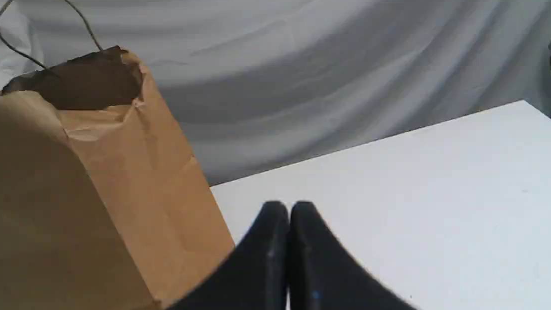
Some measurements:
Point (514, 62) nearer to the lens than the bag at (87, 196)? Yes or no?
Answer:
no
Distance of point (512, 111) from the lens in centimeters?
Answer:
67.5 centimetres
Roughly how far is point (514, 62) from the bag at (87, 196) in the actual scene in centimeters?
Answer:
132.2 centimetres
